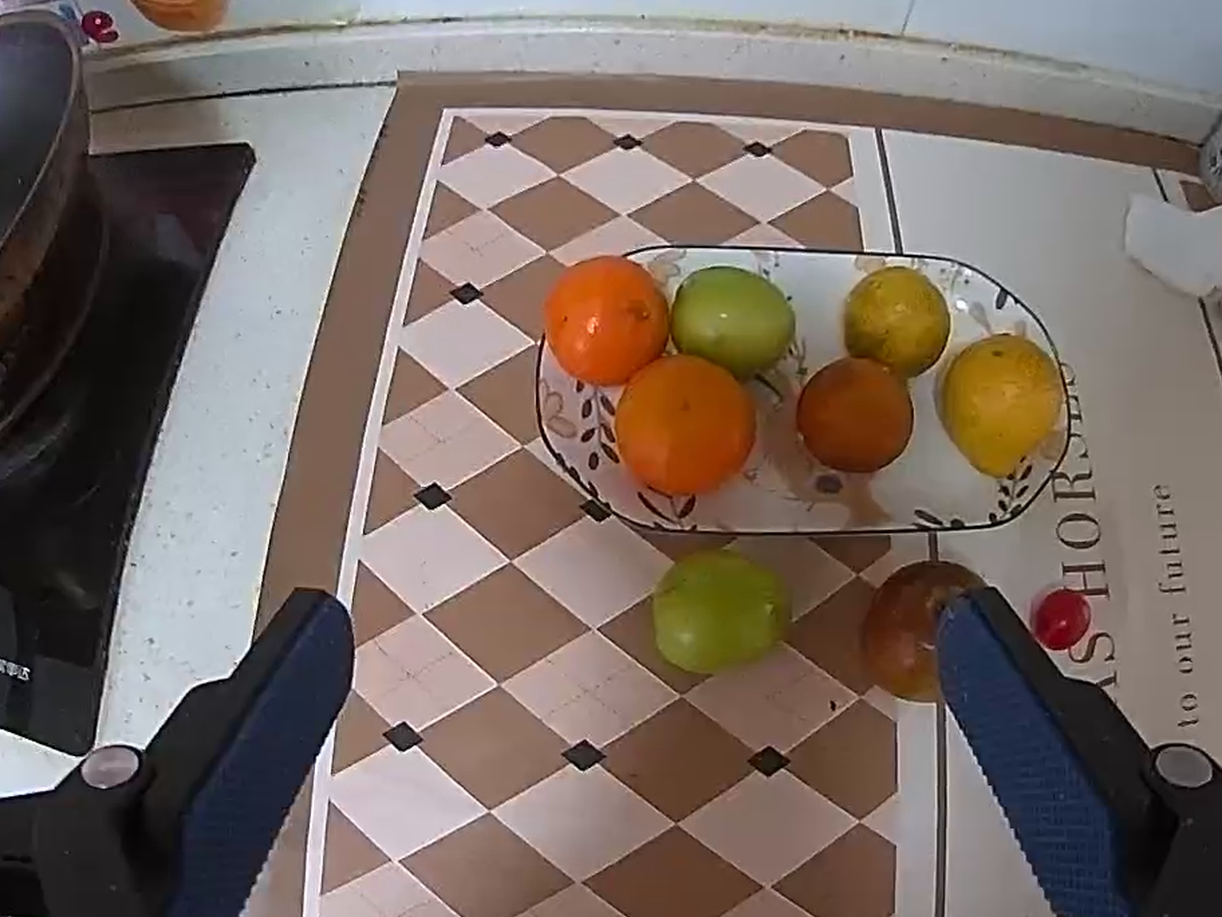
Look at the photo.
camera-frame move from the glossy round orange at pixel 684,420 to the large green fruit at pixel 720,607: 14mm right, 75mm down and 30mm back
Toward the large green fruit at pixel 720,607, the plate at pixel 929,487 needs a camera-frame move of 112mm left, 38mm down and 65mm back.
